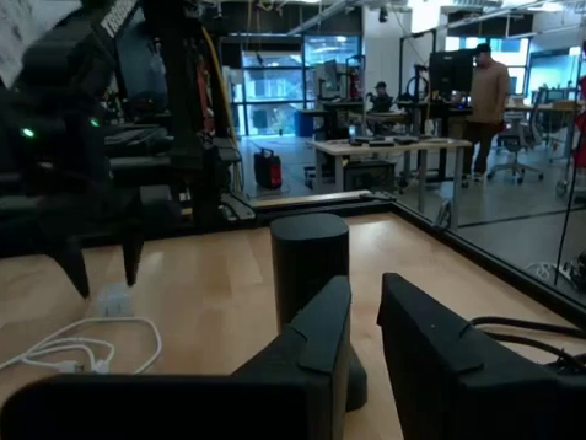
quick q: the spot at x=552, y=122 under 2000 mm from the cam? No.
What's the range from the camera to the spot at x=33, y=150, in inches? 15.2 in.
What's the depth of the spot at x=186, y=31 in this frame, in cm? 62.2 cm.
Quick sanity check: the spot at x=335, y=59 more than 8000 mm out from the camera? No.
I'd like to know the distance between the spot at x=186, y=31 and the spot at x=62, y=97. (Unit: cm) 27.6 cm.
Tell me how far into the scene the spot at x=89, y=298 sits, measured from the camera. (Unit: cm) 52.8 cm.
